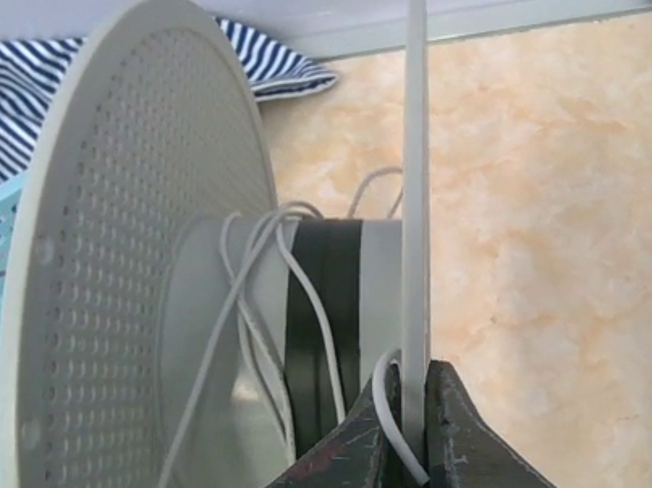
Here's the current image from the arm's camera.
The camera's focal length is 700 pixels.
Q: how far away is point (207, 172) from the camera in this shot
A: About 0.192 m
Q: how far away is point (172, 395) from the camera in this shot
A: About 0.168 m
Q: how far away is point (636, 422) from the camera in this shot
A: About 0.387 m
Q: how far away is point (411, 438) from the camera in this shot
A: About 0.116 m
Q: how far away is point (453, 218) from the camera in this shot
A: About 0.463 m
